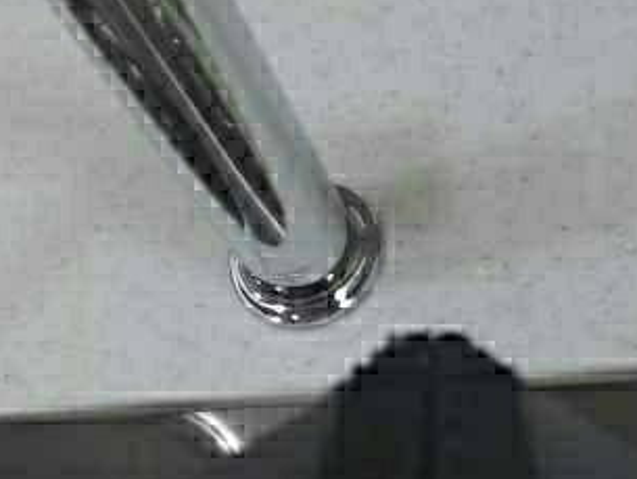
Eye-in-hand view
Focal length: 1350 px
Query: Is point (x=548, y=105) less than 300 mm from the camera?
Result: Nope
Query: How far is it from point (x=84, y=170) over to point (x=53, y=406)? Measure in millimeters. No need to be exact.
Result: Approximately 93 mm
Query: What's the depth of point (x=78, y=318) in this frame? Measure in millimeters. No need to be exact.
Result: Approximately 486 mm
